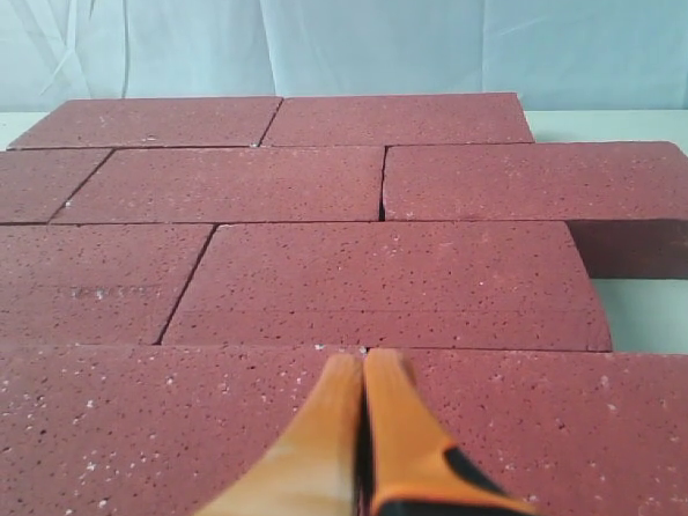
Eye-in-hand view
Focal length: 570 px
Input: How far forward along the tool axis does the brick seen at (645, 218) sit relative to the gripper's fingertips? Reply in plain English.
Output: Approx. 26 cm.
Input: Tell me which way, left or right, the TCP should go for the brick seen at (645, 218). Reply in plain English.
Output: The brick seen at (645, 218)? right.
